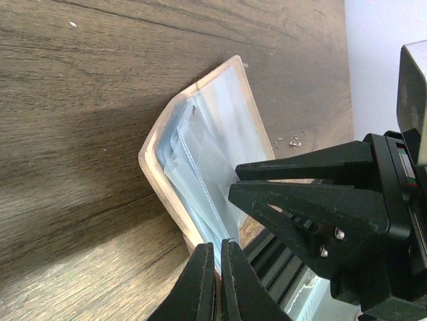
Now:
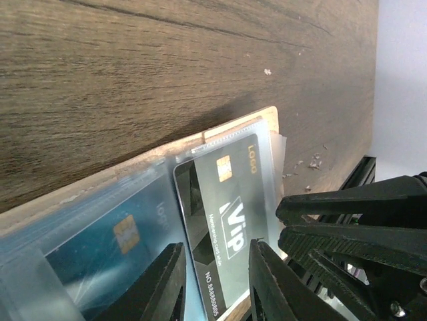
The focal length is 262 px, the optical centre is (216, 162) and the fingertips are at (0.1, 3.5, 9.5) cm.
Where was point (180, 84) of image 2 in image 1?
[183, 67]
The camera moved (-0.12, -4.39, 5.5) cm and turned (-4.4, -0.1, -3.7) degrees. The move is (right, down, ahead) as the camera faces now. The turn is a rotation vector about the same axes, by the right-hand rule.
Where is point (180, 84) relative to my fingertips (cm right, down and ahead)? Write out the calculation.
Match in image 1: (183, 67)
Lens distortion: small
Corrected for the turn = (183, 67) rotated by (4.4, 0.1, 3.7) degrees = (189, 42)
Disparity in y = 42 − 84 = -42 px
Pixels from centre = 42 − 162 = -120 px
Depth = (focal length × move down − pixels from centre × move ahead) ÷ disparity = (262 × (-4.39) − (-120) × 5.5) ÷ (-42) = (-1150.18 − (-660)) ÷ (-42) = -490.18 ÷ (-42) = 11.7 cm
Right of the camera = (x − centre x) × depth ÷ focal length = (180 − 216) × 11.7 ÷ 262 = -1.6 cm
Down from the camera = (y − centre y) × depth ÷ focal length = (84 − 162) × 11.7 ÷ 262 = -3.5 cm
Offset = (right, down, depth) − fingertips = (-1.6, -3.5, 11.7) − (0.1, 3.5, 9.5) = (-1.7, -7.0, 2.2) cm
Between the fingers? no
